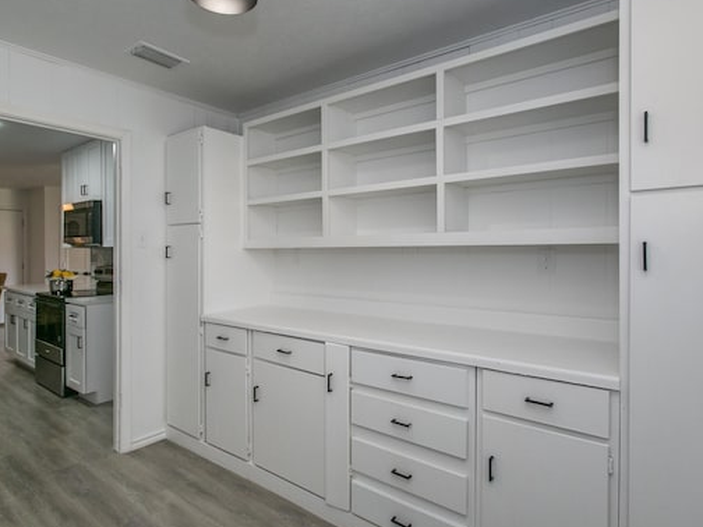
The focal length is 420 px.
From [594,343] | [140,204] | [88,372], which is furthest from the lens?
[88,372]

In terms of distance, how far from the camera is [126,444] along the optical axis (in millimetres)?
2802

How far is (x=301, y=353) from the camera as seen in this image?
221 cm

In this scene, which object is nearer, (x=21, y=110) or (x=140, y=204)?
(x=21, y=110)

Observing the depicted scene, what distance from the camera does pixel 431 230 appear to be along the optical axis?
2443mm

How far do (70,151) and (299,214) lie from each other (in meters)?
3.13

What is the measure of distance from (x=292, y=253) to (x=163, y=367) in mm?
1243

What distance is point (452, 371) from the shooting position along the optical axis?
1726 mm

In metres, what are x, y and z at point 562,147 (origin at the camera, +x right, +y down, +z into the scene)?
(1.02, -0.56, 2.01)

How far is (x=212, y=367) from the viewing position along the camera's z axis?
268 cm

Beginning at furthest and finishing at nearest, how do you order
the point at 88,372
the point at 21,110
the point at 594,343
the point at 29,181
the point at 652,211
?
the point at 29,181 → the point at 88,372 → the point at 21,110 → the point at 594,343 → the point at 652,211

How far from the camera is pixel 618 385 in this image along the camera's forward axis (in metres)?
1.41

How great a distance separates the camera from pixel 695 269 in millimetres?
1315

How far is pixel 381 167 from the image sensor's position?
8.59 feet

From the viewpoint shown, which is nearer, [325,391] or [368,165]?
[325,391]

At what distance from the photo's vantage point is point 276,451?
2350 millimetres

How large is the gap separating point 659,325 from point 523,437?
609 mm

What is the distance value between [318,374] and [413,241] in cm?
84

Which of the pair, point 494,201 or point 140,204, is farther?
point 140,204

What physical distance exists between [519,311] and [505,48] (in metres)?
1.27

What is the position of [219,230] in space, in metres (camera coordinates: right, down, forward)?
(-0.90, -0.23, 2.82)

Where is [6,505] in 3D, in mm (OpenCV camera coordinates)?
(-1859, 1301, 2238)

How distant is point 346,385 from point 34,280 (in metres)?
7.83
